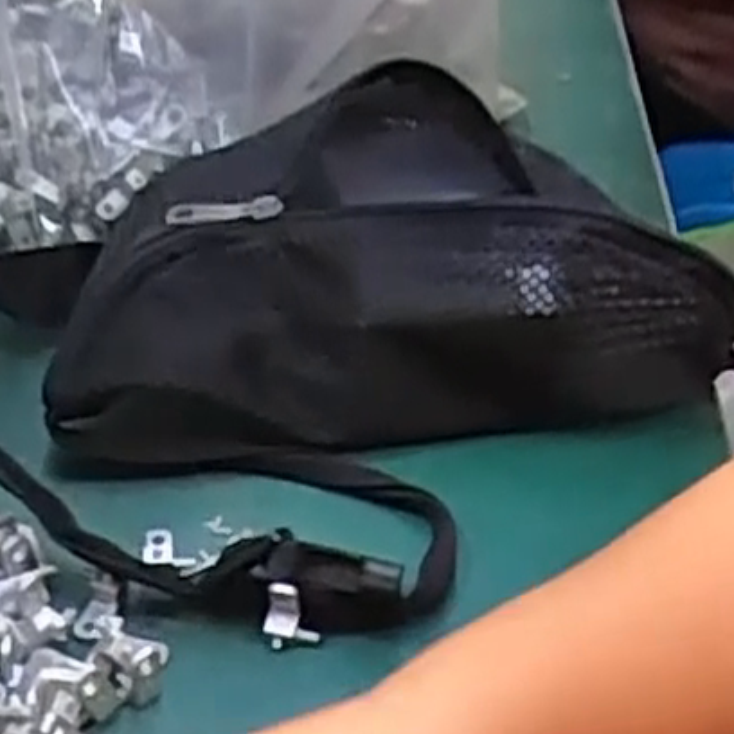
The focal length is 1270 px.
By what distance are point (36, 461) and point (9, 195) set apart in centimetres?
12.1

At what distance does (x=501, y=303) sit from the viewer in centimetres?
43.8

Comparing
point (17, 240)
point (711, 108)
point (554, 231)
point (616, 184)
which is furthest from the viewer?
point (711, 108)

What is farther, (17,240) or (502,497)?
(17,240)

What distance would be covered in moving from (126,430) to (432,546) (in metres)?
0.114

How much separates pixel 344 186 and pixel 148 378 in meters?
0.111

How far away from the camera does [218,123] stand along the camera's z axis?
21.56 inches

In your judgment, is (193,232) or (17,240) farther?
(17,240)

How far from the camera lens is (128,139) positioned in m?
0.531

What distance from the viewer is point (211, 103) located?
1.817 feet

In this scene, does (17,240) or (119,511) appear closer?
(119,511)

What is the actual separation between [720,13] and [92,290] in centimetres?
68.0

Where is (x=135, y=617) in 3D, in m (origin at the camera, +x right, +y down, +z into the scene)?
(-0.074, 0.081, 0.398)

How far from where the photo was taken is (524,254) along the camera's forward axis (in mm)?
434

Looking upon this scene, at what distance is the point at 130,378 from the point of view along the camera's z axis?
0.436m

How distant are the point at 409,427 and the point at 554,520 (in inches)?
2.46

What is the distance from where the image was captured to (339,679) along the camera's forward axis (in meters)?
0.386

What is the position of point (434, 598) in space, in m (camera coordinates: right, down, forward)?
(0.022, 0.075, 0.405)

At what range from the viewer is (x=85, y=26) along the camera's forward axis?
540 mm

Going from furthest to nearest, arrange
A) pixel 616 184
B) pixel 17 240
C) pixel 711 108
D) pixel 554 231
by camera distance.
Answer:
pixel 711 108 > pixel 616 184 > pixel 17 240 > pixel 554 231

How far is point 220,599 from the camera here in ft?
1.308

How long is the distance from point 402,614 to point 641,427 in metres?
0.139

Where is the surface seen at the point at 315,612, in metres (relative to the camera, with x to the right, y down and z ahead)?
(-0.016, 0.077, 0.389)
